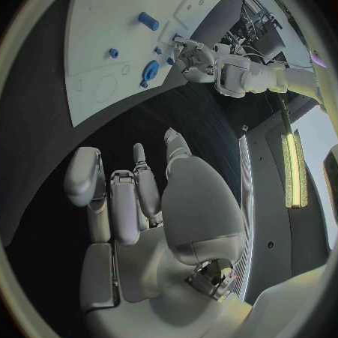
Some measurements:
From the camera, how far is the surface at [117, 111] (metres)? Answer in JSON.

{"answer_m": 0.29}

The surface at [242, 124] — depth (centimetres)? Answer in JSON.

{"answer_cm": 247}

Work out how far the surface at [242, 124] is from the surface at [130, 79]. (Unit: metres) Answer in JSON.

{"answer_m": 3.34}

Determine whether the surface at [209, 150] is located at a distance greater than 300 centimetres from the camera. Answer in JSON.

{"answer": false}

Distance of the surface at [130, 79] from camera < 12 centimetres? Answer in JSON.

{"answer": false}

